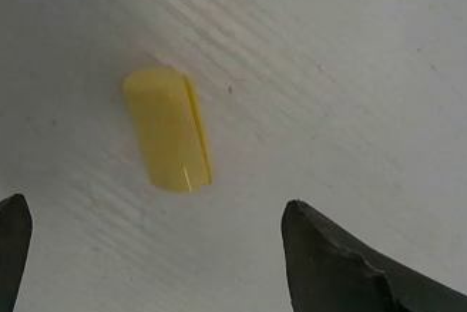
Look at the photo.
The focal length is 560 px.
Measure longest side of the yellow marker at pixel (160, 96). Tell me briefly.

Somewhere around 4.1 cm.

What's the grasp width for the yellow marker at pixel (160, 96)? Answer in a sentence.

My estimate is 2.2 cm.

